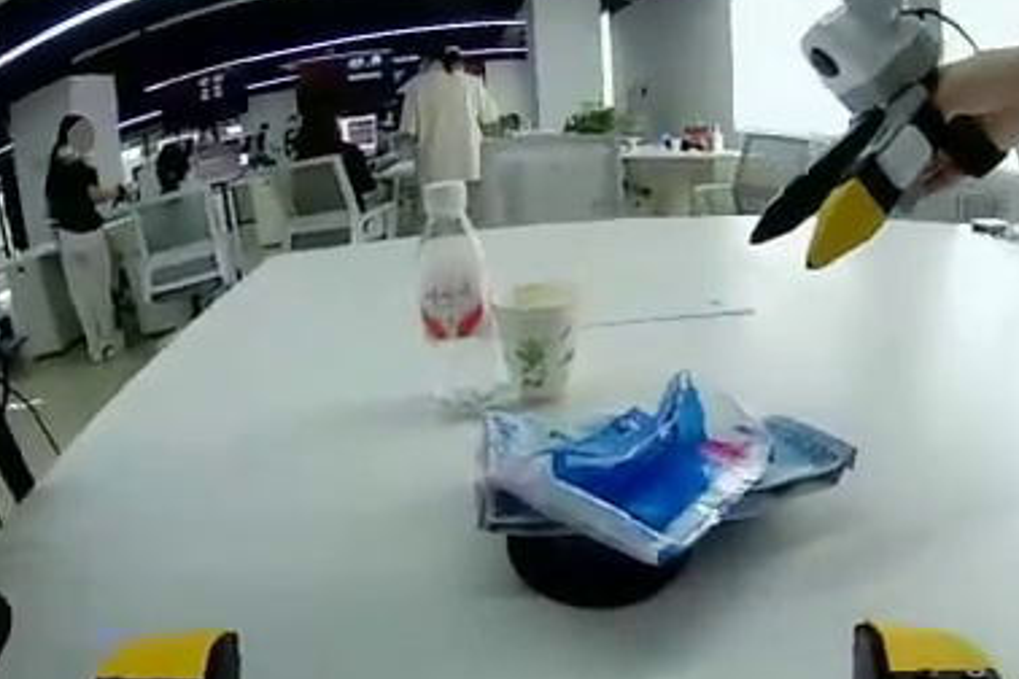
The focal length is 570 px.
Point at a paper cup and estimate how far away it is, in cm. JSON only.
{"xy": [537, 311], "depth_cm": 41.7}
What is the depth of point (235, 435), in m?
0.426
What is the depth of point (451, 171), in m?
2.678
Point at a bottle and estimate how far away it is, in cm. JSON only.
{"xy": [454, 268], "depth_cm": 39.5}
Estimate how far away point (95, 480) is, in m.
0.362
